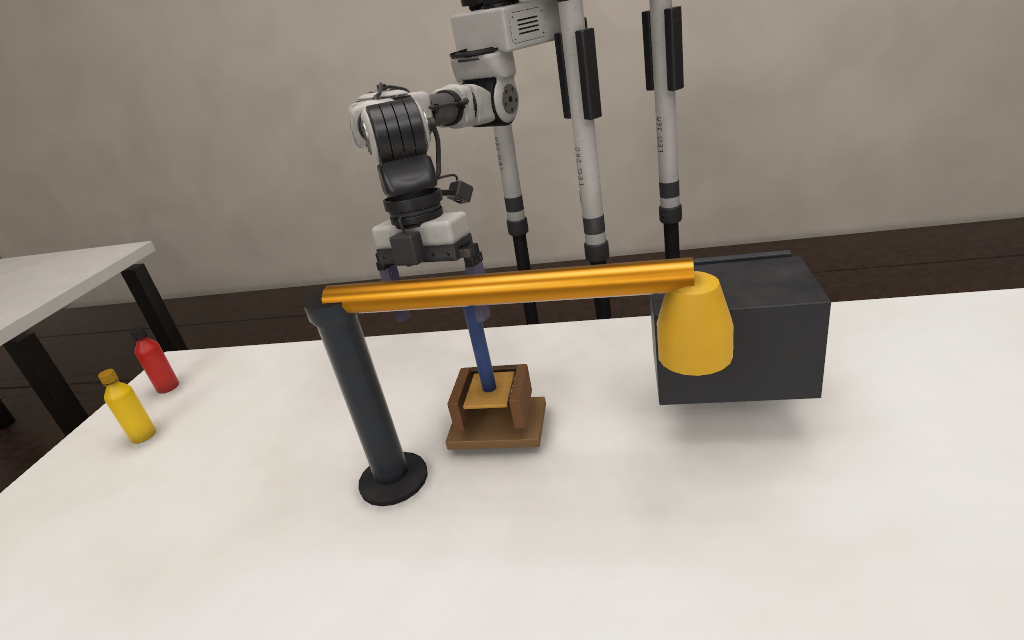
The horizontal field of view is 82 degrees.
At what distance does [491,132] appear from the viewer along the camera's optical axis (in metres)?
3.038

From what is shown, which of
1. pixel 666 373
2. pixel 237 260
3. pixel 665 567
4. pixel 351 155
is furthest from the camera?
pixel 237 260

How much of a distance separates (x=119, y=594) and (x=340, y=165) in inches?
110.06

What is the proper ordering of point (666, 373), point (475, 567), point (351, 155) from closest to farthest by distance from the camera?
point (475, 567) → point (666, 373) → point (351, 155)

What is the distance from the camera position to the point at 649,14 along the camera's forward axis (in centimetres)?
132.2

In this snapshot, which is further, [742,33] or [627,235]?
[627,235]

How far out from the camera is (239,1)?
9.486 ft

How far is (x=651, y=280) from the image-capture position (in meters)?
0.609

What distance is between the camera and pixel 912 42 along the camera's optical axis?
8.478 feet

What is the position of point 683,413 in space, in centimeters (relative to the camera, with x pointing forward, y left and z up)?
(87.4, -25.3, -13.8)

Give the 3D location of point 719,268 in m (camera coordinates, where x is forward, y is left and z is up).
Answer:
(0.800, -0.280, 0.070)

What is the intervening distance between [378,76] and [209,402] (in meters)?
2.309

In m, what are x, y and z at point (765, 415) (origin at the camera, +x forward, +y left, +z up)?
(0.841, -0.360, -0.136)

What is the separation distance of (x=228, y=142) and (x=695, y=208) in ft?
8.394

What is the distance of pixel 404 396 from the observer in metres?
1.035

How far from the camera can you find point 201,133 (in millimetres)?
3265

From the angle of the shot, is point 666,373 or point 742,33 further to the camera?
point 742,33

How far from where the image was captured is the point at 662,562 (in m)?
0.664

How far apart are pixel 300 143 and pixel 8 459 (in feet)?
6.463

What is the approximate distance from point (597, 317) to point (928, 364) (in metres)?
0.732

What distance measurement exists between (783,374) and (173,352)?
1.262 m

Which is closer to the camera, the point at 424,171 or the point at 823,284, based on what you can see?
the point at 424,171

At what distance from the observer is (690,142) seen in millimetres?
2924
